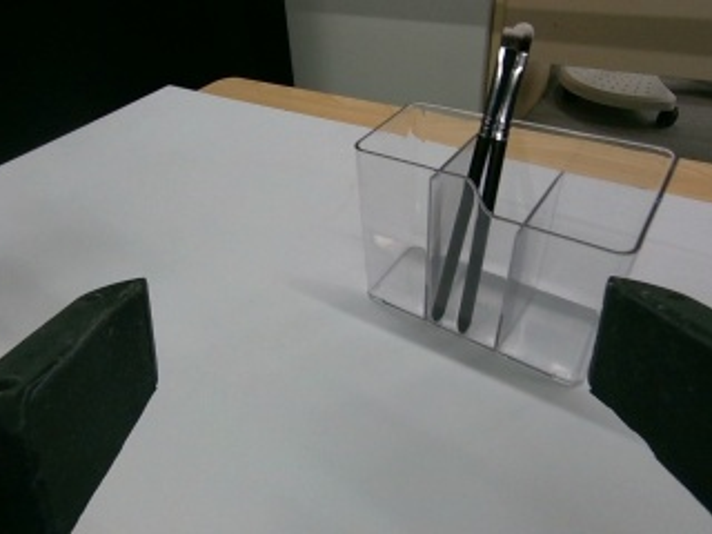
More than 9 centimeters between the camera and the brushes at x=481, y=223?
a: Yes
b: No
a
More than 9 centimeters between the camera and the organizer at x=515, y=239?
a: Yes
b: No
a
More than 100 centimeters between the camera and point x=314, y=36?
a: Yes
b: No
a
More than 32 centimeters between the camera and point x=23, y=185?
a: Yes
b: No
a
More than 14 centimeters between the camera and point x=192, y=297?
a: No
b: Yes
b
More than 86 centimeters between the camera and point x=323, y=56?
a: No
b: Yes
b
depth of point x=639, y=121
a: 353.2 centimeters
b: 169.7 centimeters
b
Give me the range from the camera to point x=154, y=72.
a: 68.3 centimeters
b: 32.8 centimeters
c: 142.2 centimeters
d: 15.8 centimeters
c
